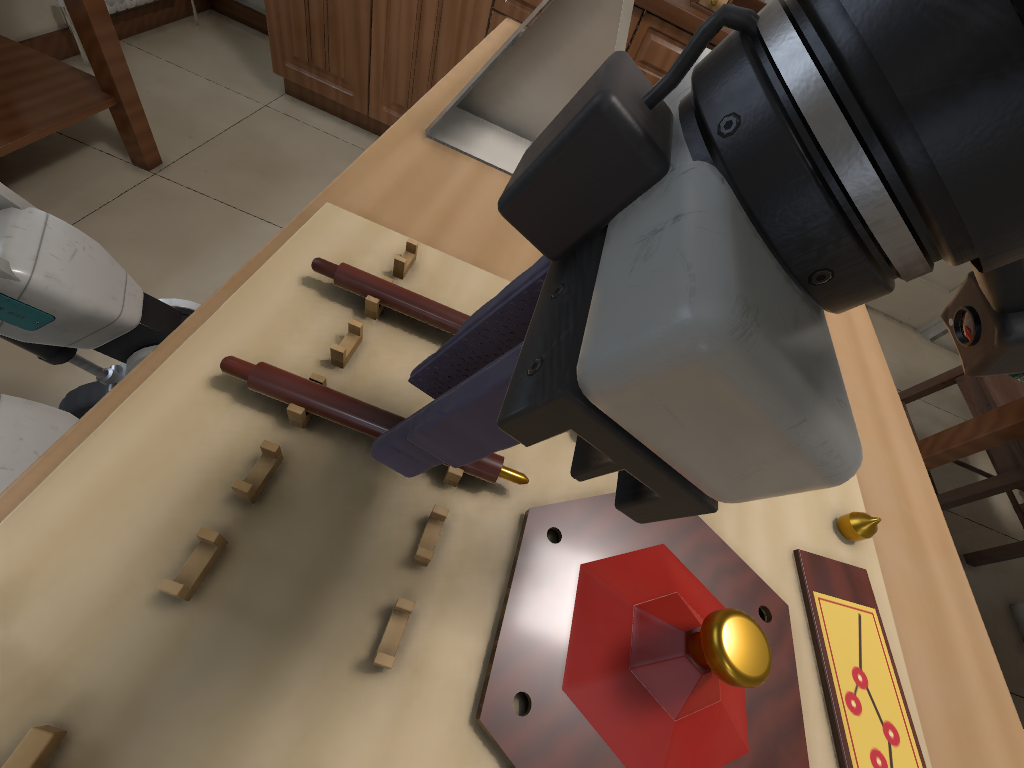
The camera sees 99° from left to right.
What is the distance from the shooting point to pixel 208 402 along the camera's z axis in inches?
9.16

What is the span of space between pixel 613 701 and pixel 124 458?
0.841 ft

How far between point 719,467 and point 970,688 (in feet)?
1.29

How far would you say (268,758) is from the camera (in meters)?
0.17

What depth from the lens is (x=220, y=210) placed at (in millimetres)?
1400

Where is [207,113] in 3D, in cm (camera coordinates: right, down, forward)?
(-114.3, -101.5, 163.3)

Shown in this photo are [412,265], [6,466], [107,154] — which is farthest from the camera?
[107,154]

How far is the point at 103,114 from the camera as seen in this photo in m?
1.47

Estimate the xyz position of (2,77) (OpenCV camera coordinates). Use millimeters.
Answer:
(-1335, -803, 1140)

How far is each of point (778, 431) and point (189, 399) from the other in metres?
0.27

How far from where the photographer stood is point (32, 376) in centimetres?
97.9

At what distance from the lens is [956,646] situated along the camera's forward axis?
30.5 cm

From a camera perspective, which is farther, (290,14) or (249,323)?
(290,14)

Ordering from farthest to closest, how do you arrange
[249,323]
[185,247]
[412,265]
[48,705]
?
[185,247] > [412,265] > [249,323] > [48,705]

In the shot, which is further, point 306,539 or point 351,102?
point 351,102

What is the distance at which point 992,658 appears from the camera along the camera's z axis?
1.015 ft

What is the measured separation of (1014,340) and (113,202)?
72.69 inches

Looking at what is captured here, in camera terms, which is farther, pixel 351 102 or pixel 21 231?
pixel 351 102

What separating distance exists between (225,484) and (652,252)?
0.23m

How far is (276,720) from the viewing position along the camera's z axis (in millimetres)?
174

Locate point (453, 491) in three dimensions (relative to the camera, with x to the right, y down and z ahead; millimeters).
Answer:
(-33, 61, 247)

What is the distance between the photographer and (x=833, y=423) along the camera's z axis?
0.221ft

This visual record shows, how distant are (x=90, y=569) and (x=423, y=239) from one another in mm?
291
